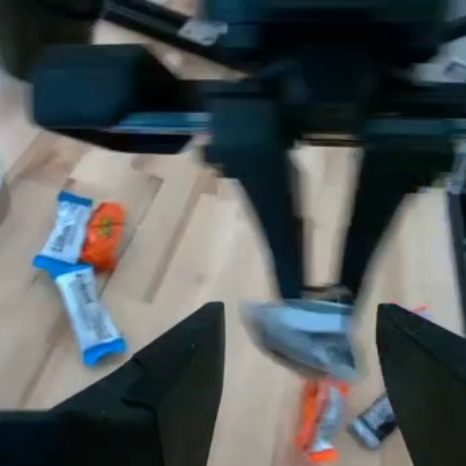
<question>What's the actual width across the orange candy bar seen at 105,223 (centimeters)? Leave out the unit.</question>
<answer>3.1</answer>
